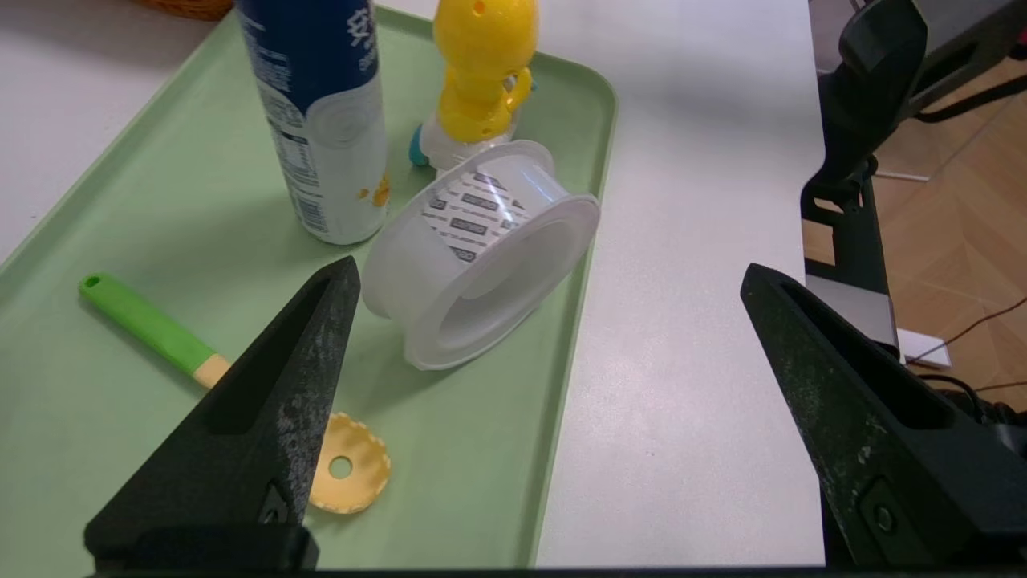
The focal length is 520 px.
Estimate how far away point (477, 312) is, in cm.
25.6
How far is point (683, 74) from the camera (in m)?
0.41
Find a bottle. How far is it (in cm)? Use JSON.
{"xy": [311, 41], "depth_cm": 17.7}
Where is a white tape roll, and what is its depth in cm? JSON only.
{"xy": [479, 247], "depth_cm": 18.4}
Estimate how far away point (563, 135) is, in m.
0.35
